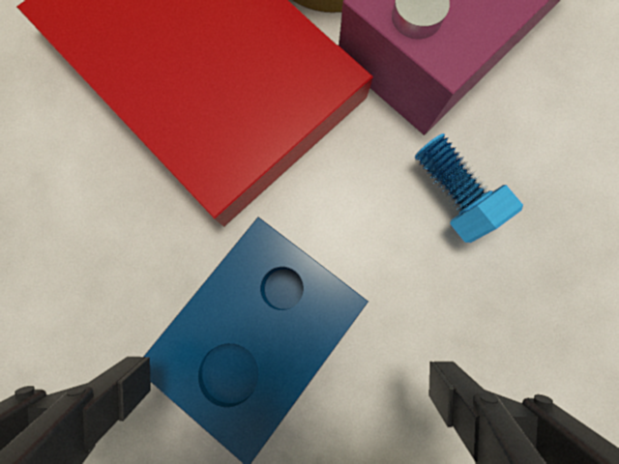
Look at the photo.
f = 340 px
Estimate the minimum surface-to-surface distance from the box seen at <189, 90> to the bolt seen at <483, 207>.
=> 46 mm.
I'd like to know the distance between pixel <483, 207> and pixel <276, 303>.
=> 111 mm.
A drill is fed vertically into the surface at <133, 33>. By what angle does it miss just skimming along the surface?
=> 90°.
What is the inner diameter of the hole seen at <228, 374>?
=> 27 mm.
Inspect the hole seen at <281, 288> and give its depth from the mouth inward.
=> 18 mm.
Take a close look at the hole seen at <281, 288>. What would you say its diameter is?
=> 20 mm.
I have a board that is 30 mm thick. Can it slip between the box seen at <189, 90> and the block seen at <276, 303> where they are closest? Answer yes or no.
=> No.
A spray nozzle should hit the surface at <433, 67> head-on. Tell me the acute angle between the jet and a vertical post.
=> 0°.
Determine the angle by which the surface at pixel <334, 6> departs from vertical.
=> 6°.
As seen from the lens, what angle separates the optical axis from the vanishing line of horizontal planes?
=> 79°.
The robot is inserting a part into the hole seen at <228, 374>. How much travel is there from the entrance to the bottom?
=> 6 mm.
